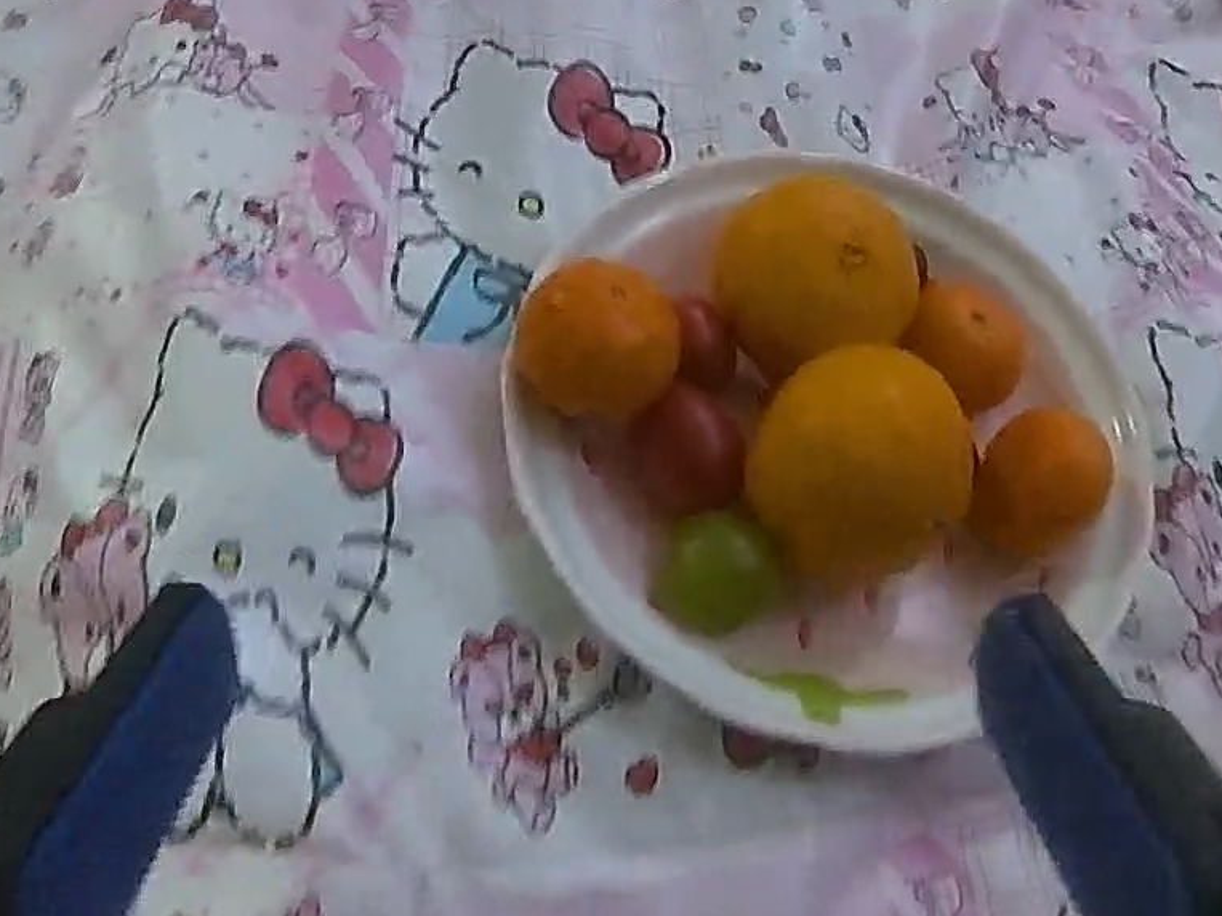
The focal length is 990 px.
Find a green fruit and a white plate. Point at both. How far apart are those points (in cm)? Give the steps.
Green fruit: pixel (716, 577), depth ≈ 24.3 cm
White plate: pixel (902, 642), depth ≈ 25.7 cm
Difference in the image plane ≈ 6.0 cm
Depth difference = 25.7 − 24.3 = 1.4 cm
Total distance = √(difference in the image plane² + depth difference²) = √(6.0² + 1.4²) = 6.2 cm
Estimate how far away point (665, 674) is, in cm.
22.0
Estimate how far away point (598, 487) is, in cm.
26.8
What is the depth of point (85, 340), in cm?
26.1
